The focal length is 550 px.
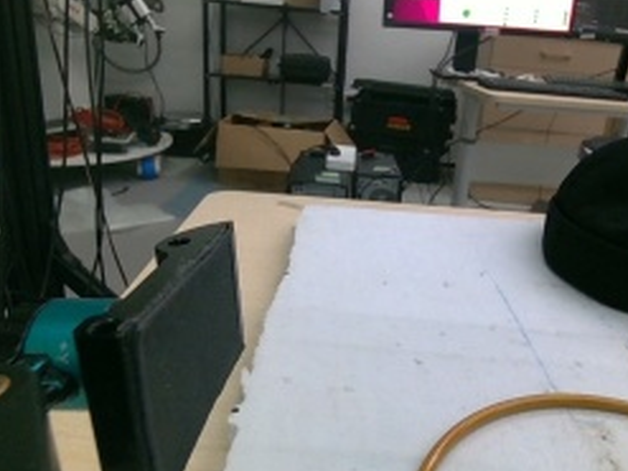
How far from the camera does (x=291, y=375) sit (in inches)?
9.97

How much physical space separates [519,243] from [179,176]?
2.61 m

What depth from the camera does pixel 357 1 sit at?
10.064ft

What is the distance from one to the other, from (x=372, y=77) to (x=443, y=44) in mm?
449

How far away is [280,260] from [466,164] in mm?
1609

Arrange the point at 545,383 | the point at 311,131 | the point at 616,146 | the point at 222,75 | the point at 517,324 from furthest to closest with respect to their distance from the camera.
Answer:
the point at 222,75
the point at 311,131
the point at 616,146
the point at 517,324
the point at 545,383

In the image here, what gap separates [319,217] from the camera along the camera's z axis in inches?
17.77

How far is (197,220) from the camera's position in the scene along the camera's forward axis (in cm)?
48.8

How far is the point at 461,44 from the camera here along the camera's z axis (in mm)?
1812

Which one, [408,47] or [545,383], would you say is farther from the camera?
[408,47]

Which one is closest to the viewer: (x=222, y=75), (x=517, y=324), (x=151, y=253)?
(x=517, y=324)

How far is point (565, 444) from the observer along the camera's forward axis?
20.9cm

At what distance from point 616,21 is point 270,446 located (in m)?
2.02

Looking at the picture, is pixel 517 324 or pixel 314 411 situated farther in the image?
pixel 517 324

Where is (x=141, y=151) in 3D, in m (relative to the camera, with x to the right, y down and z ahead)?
(-0.802, -0.397, 2.724)

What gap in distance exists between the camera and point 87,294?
125.2cm

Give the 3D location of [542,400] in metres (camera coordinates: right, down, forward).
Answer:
(0.099, 0.072, 0.229)

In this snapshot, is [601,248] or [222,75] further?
[222,75]

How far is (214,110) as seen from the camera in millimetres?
3336

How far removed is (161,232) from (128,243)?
146 millimetres

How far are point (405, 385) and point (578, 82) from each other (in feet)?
5.95

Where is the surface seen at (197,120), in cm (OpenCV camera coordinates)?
(-64.7, -64.7, 322.0)

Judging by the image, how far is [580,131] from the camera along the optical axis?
99.27 inches
